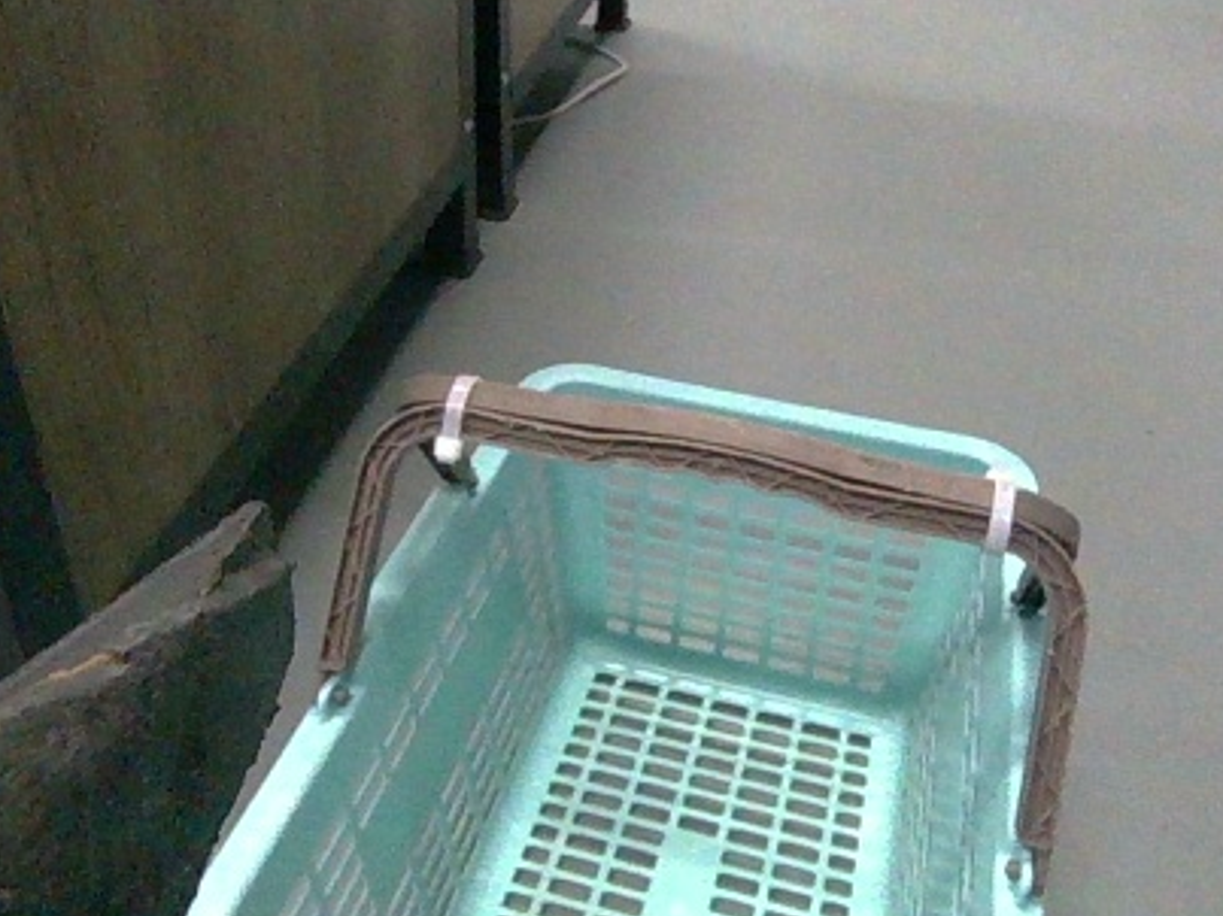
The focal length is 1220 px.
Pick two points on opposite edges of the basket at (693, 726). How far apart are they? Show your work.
True size ≈ 28.5 cm
Edge pixels: (323, 690), (1072, 690)
Size in the image = 1072 - 323 = 749 px
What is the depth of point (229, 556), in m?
0.092
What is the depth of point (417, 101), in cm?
96.7
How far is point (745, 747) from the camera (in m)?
0.694
